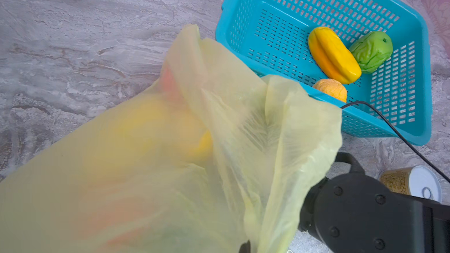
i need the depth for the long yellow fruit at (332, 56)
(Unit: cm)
37cm.
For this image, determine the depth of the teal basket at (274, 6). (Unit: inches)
16in.
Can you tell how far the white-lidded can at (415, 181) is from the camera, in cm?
33cm.
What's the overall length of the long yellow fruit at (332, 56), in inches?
5in.
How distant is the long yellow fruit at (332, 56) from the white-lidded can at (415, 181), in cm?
25cm.
